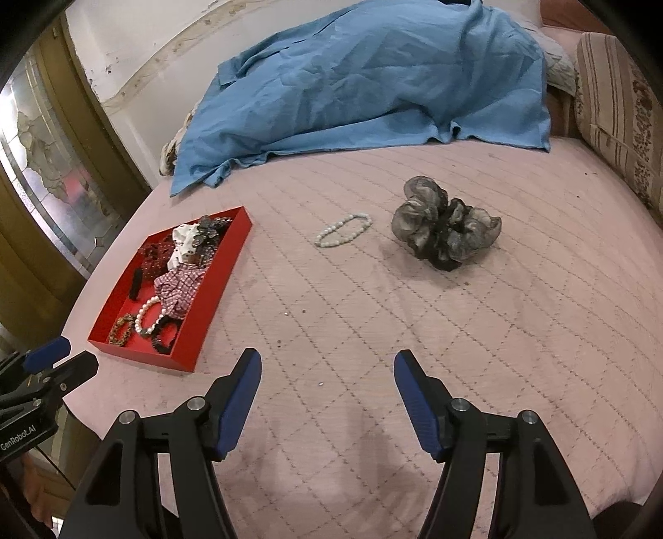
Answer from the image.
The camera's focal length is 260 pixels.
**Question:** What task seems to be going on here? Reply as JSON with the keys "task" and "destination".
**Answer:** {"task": "tidying up hair accessories and bracelets", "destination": "red box"}

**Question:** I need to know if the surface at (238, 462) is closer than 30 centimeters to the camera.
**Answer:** yes

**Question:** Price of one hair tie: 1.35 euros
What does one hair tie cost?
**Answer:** One hair tie costs 1.35 euros.

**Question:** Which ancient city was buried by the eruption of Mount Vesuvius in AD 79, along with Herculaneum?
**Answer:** Pompeii

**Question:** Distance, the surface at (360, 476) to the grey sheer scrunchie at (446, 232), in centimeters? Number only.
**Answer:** 19.9

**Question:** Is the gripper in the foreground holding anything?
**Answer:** No, its jaws are open and nothing is between them.

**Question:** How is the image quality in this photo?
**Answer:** The photo is fairly clear and evenly lit, with dark curved corners from the wide lens.

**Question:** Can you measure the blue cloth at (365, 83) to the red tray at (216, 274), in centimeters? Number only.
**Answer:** 45.5

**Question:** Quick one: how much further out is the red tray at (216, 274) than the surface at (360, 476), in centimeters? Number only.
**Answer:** 14.5

